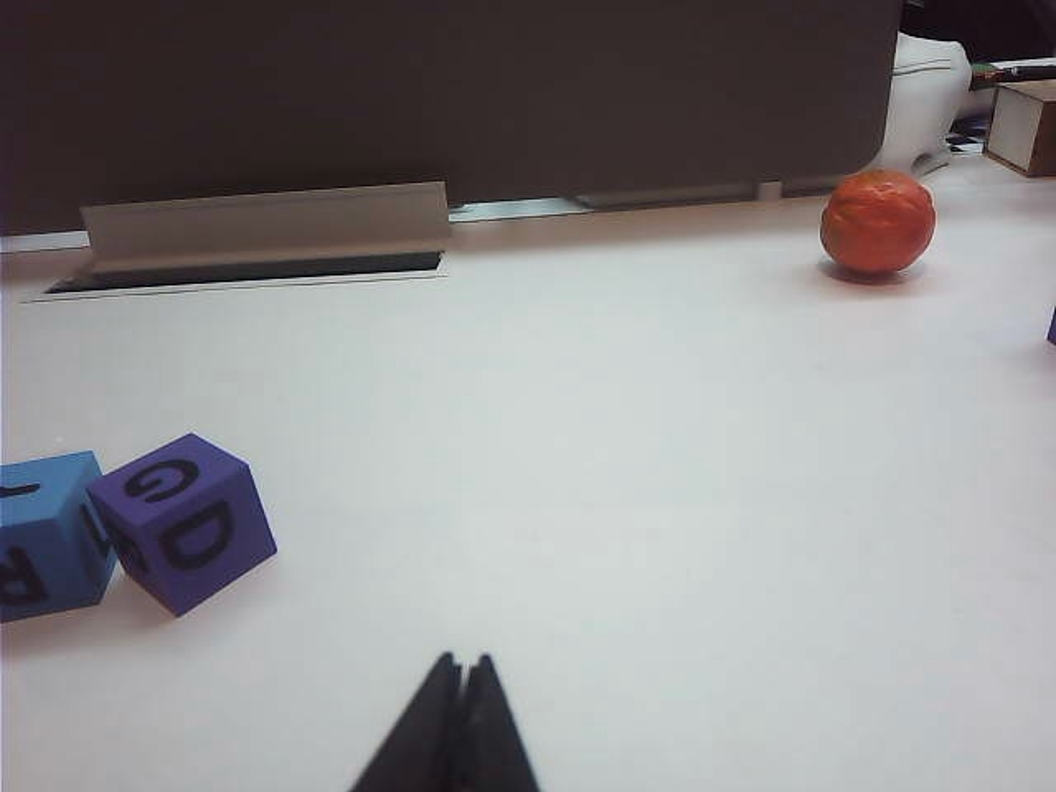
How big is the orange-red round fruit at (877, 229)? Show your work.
True size ≈ 7.4 cm
Edges: (877, 170), (877, 273)
Size in pixels = 273 − 170 = 103 px
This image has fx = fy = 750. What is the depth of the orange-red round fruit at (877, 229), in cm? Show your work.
Depth = focal length × true size / size in pixels = 750 × 7.4 / 103 = 53.9 cm
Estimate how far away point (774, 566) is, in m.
0.322
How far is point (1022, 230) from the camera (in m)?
0.638
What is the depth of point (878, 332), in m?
0.498
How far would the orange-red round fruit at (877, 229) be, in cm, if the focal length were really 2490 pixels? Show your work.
Depth = focal length × true size / size in pixels = 2490 × 7.4 / 103 = 178.9 cm
